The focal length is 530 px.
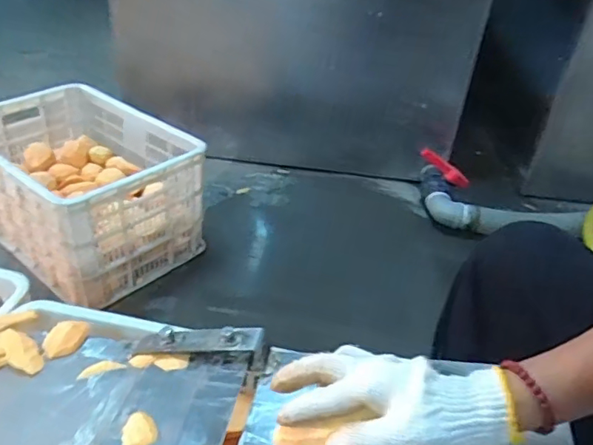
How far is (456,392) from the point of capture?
37.7 cm

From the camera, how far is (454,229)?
140.4 cm

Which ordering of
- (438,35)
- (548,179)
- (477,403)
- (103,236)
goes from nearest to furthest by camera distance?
(477,403) < (103,236) < (438,35) < (548,179)

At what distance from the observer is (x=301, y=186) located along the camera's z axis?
5.003 feet

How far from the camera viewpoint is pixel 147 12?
1364mm

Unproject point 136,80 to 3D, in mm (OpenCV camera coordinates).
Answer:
(-451, -400, 1453)

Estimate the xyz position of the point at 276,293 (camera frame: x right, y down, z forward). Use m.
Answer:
(-0.063, 0.217, 1.622)

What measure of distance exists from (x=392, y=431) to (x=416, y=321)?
133.3 centimetres

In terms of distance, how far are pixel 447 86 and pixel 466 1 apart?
22.2cm

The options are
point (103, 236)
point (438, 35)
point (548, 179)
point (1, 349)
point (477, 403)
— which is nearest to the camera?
point (477, 403)

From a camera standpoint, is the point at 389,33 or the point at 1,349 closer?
the point at 1,349

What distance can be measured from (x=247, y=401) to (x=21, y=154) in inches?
38.71

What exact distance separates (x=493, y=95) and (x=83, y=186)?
1.158 meters

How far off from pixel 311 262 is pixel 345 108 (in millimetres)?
458

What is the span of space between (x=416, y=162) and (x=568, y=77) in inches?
17.16

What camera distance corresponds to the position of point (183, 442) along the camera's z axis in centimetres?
45.6

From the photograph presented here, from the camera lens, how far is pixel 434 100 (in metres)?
1.469

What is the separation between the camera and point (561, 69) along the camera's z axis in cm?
144.4

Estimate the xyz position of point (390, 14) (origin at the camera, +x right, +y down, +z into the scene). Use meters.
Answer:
(0.233, -0.521, 1.337)

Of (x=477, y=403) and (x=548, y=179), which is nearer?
(x=477, y=403)

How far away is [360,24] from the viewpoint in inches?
53.67

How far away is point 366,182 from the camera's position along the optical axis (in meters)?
1.593

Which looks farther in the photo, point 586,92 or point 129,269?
point 586,92
